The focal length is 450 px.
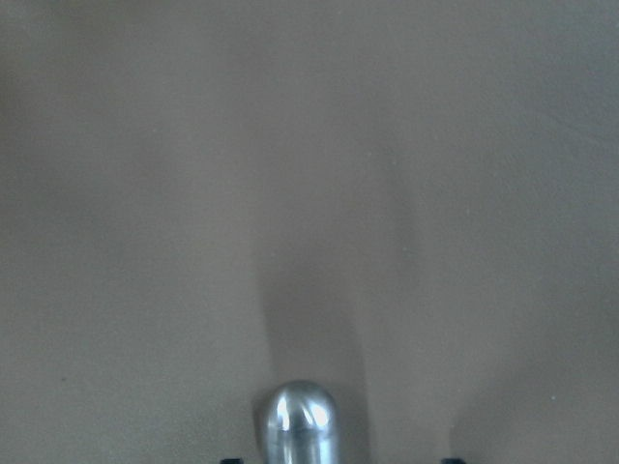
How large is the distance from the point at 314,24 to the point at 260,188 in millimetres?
53

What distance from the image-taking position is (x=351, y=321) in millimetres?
149

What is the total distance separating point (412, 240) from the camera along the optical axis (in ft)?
0.471

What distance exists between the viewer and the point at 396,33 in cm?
13.6

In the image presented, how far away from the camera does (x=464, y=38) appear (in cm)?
13.5

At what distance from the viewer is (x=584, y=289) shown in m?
0.141

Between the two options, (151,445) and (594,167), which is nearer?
(594,167)

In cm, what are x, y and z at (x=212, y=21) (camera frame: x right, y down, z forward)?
(-3.0, -6.6, 14.0)

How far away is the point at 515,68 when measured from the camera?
13.5 cm

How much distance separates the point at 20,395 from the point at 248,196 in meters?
0.111

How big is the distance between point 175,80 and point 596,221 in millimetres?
139

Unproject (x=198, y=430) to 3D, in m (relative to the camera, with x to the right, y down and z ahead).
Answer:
(-0.039, 0.069, 0.158)

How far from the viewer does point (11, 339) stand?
0.159 m

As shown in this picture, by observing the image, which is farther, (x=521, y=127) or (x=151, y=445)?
(x=151, y=445)

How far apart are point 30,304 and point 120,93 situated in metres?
0.080

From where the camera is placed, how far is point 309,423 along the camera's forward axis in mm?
143

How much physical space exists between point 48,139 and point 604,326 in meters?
0.190

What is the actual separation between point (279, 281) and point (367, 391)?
0.048 meters

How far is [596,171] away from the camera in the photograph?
0.447 ft

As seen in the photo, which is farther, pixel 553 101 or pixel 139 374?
pixel 139 374

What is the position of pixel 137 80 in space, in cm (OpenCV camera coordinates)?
(-5.5, -4.9, 14.4)
